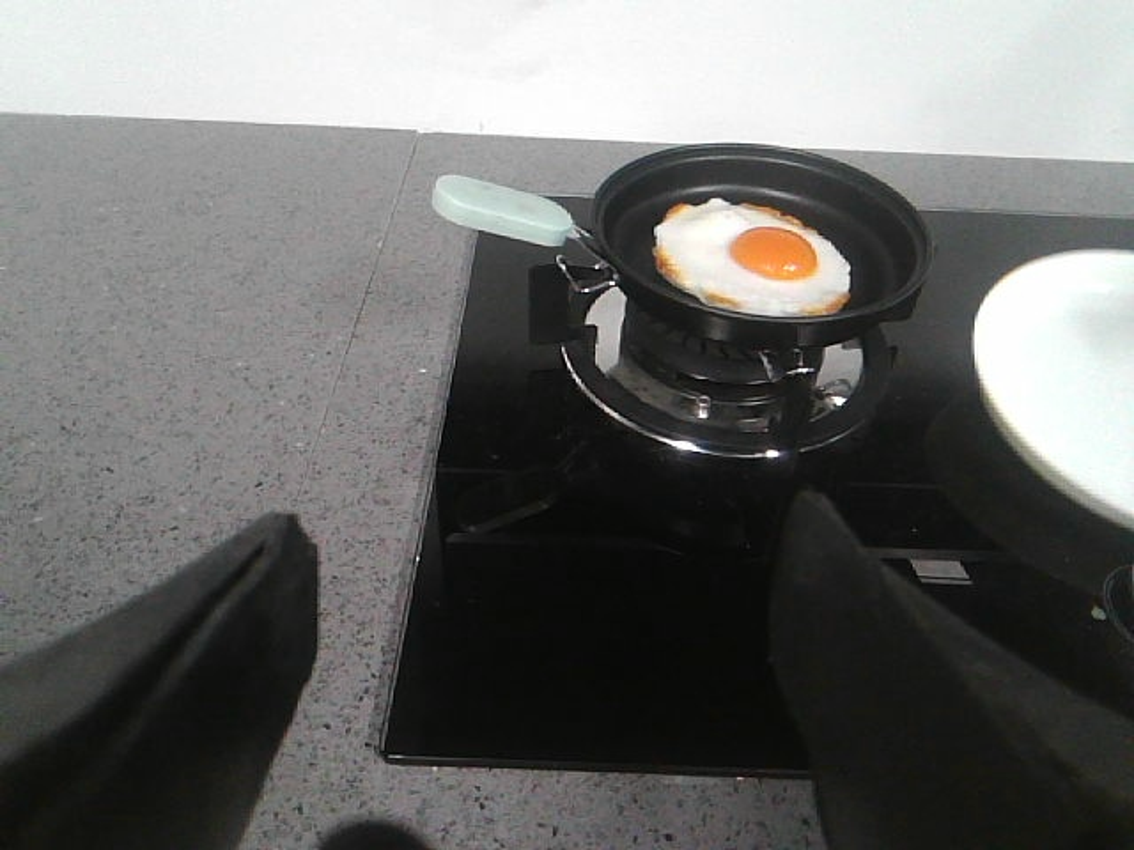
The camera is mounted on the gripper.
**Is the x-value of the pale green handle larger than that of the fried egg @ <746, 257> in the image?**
no

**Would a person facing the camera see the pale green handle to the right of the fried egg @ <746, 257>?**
yes

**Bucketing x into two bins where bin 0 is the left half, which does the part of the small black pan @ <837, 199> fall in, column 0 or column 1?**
column 1

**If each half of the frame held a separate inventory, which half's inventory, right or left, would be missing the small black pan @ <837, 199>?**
left

